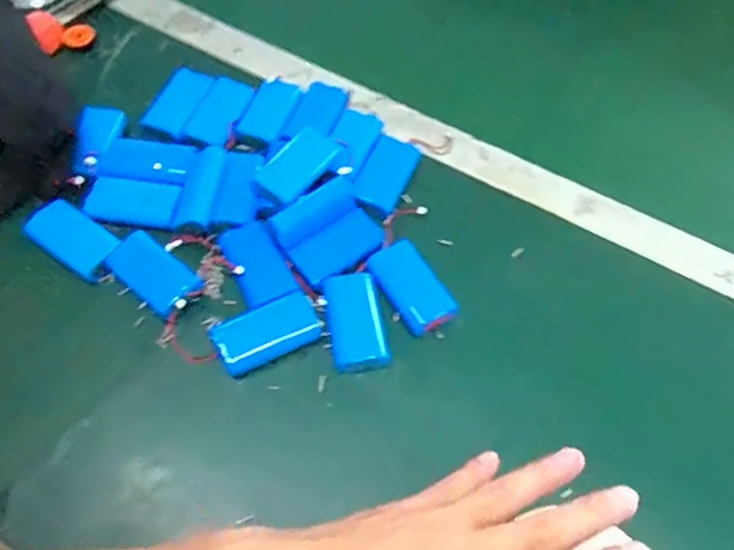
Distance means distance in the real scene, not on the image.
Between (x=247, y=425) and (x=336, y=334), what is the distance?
8.9 centimetres

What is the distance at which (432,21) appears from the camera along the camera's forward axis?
0.902 m

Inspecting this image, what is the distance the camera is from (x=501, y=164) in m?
0.538

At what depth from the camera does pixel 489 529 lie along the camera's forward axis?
0.857ft

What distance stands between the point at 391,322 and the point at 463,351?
55 millimetres

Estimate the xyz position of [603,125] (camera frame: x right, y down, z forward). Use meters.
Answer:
(0.327, -0.208, 0.890)

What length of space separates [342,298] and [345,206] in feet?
0.246

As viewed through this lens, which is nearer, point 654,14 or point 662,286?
point 662,286

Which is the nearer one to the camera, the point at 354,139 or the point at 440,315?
the point at 440,315

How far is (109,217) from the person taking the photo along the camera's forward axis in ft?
1.548

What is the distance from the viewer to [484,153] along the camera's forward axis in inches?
21.38

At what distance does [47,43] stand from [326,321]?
1.158 ft

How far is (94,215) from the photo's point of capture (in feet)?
1.542

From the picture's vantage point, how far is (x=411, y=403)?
45.0cm

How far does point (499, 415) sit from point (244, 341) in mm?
185

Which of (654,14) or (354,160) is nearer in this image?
(354,160)

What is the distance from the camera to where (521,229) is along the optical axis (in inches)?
19.55

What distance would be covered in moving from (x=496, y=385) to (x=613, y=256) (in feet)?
0.441

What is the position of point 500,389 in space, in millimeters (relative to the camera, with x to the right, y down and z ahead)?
(94, 81, 456)

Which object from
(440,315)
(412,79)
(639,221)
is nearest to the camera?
(440,315)

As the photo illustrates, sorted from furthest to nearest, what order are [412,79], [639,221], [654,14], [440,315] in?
[412,79]
[654,14]
[639,221]
[440,315]

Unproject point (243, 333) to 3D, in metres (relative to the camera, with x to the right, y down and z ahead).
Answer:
(-0.082, 0.039, 0.430)

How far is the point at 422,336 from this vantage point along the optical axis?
0.445 m
